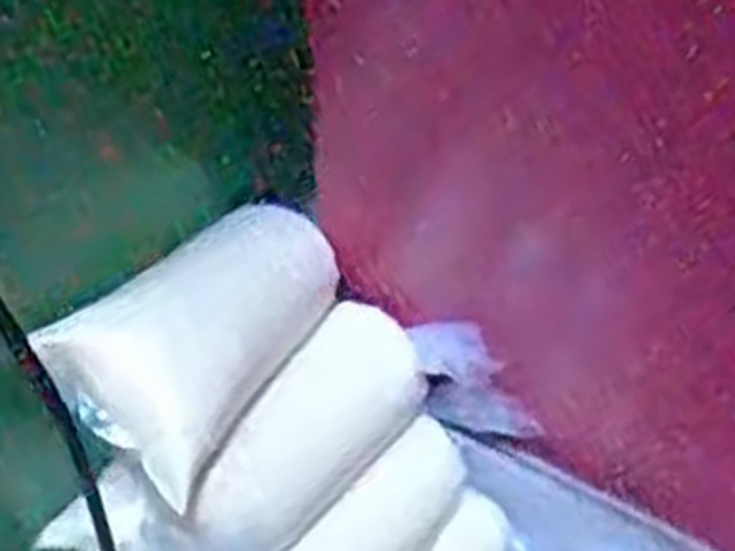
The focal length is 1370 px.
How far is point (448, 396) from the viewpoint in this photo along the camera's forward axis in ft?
2.10

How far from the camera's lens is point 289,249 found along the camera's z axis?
1.972ft

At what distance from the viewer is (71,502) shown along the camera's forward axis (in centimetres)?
60.8

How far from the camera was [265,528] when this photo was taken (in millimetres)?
579

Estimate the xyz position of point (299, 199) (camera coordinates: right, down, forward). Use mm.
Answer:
(-30, -33, 603)

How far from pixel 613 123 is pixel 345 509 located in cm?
20.8

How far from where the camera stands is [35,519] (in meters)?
0.60

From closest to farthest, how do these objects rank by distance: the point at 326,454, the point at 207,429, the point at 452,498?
the point at 207,429 < the point at 326,454 < the point at 452,498

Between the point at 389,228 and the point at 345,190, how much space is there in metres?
0.03

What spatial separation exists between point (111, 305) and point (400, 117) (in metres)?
0.15

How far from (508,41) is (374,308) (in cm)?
14.4

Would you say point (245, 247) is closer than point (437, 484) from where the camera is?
Yes

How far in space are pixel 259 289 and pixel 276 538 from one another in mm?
106

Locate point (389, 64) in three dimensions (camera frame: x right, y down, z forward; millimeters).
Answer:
(9, -87, 563)

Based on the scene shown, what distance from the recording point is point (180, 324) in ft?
1.80

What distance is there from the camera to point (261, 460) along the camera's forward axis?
577 millimetres

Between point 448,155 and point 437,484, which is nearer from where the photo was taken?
point 448,155

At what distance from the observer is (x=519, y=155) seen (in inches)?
23.78

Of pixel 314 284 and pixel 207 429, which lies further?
pixel 314 284

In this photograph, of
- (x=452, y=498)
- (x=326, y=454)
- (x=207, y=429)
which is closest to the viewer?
(x=207, y=429)

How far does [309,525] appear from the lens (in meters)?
0.60

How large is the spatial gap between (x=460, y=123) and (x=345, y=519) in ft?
0.60

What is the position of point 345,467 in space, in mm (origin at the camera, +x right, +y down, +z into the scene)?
(-10, 86, 614)
